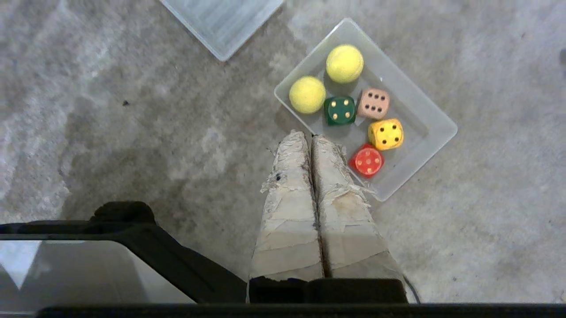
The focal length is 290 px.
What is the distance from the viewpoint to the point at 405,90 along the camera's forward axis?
496 mm

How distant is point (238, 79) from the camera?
21.77 inches

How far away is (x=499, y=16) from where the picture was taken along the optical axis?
1.702ft

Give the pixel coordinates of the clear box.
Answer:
(430, 115)

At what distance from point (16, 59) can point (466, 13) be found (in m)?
0.895

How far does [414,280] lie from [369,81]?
39.3cm

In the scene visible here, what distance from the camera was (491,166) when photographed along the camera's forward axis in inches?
20.84

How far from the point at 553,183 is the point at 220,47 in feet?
2.237

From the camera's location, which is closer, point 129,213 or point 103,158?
point 129,213

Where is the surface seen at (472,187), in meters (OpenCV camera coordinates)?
(0.359, 0.053, 0.533)

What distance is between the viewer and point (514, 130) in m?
0.524

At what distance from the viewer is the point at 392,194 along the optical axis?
1.782 ft

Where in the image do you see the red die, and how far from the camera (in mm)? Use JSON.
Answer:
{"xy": [367, 160], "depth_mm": 492}

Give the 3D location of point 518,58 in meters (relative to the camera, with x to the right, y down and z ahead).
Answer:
(0.438, -0.189, 0.519)

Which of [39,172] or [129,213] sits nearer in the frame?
[129,213]

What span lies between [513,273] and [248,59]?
652 mm

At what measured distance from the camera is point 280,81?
549 millimetres

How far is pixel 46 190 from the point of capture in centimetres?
58.8
